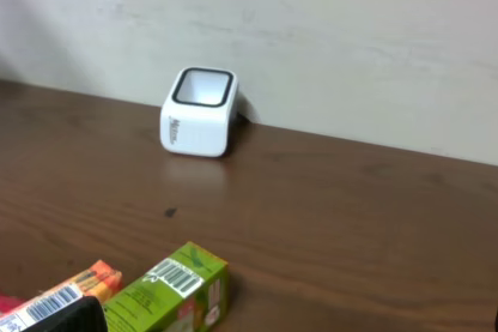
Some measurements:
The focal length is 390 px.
If the wrist turned the camera away from the green box at [168, 309], would it be turning right or left? Answer: right
Which direction of camera yaw, right or left, would bring the green box at [168, 309] closer to the middle of the image? Answer: left
